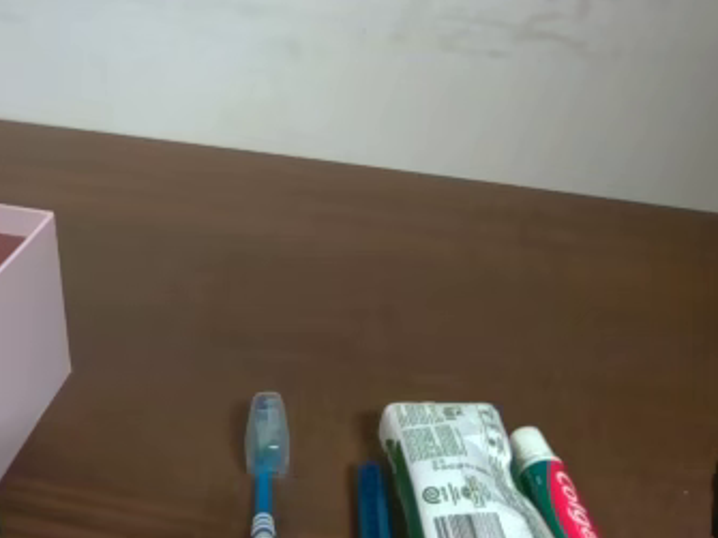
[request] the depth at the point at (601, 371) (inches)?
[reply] 16.2 inches.
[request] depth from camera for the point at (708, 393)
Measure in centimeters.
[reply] 40.6 centimeters.
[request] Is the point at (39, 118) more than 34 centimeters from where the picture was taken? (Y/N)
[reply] Y.
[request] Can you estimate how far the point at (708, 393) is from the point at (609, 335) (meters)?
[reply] 0.064 meters.
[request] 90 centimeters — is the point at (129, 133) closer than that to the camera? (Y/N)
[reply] Y.
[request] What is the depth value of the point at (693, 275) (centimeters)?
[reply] 52.5 centimeters.
